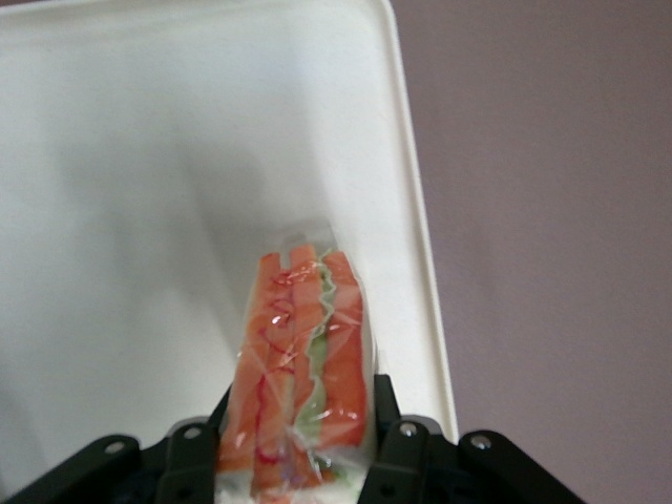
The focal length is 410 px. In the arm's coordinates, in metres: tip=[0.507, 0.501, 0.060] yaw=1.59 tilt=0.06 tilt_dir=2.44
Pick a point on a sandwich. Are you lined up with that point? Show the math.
Sandwich: at (305, 347)
Going straight down, the gripper lands at: (315, 391)
Offset right in the picture ≈ -0.004 m
Offset up in the picture ≈ 0.020 m
Picture right, in the arm's axes = (cos(yaw), sin(yaw)) = (cos(1.59), sin(1.59)) = (-0.019, 1.000)
Picture up, in the arm's axes = (-sin(yaw), cos(yaw)) = (-1.000, -0.019)
Move = offset right × picture right + offset up × picture up = -0.004 × (-0.019, 1.000) + 0.020 × (-1.000, -0.019) = (-0.020, -0.004) m
Goal = tip + move = (0.507, 0.501) + (-0.020, -0.004) = (0.487, 0.497) m
Distance to move = √((-0.020)² + (-0.004)²) = 0.02040 m
Lined up (within 0.02 m)? 0.02040 ≥ 0.02, so no
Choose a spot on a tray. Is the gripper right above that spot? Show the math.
Tray: at (158, 158)
Going straight down, the gripper lands at: (315, 391)
Offset right in the picture ≈ -0.082 m
Offset up in the picture ≈ 0.100 m
Picture right, in the arm's axes = (cos(yaw), sin(yaw)) = (cos(1.59), sin(1.59)) = (-0.019, 1.000)
Picture up, in the arm's axes = (-sin(yaw), cos(yaw)) = (-1.000, -0.019)
Move = offset right × picture right + offset up × picture up = -0.082 × (-0.019, 1.000) + 0.100 × (-1.000, -0.019) = (-0.098, -0.084) m
Goal = tip + move = (0.507, 0.501) + (-0.098, -0.084) = (0.409, 0.417) m
Distance to move = √((-0.098)² + (-0.084)²) = 0.129 m
Lined up (within 0.02 m)? 0.129 ≥ 0.02, so no
